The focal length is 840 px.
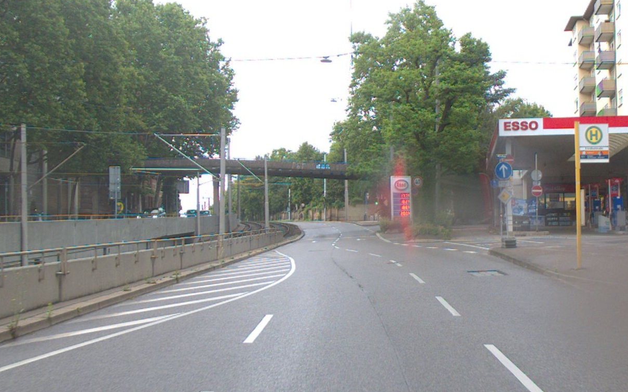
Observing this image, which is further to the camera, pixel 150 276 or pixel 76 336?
pixel 150 276

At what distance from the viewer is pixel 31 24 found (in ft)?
182

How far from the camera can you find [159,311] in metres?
13.9

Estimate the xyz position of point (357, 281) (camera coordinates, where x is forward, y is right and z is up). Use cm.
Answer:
(1963, 103, -192)

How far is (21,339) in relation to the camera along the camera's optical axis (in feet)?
35.4

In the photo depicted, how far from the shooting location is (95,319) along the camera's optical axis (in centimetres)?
1294

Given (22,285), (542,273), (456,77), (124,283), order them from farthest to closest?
(456,77), (542,273), (124,283), (22,285)

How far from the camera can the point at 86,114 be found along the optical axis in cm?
6292

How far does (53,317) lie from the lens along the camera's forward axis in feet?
40.5

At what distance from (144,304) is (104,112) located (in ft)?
182

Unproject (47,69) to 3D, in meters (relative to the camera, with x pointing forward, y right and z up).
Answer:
(54.90, -16.83, 7.66)

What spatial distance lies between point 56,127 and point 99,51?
778 cm

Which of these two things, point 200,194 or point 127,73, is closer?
point 200,194

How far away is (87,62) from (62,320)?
5327cm

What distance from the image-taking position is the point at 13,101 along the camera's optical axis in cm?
5451

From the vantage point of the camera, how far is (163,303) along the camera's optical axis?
1550 centimetres

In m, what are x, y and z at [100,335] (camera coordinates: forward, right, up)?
(11.34, -2.82, -1.76)

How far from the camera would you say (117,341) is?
10.5m

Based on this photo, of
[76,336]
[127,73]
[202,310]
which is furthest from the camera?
[127,73]

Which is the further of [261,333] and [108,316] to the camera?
[108,316]

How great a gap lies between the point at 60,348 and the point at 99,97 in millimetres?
56231

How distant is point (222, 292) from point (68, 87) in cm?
4870

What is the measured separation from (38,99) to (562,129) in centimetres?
3600
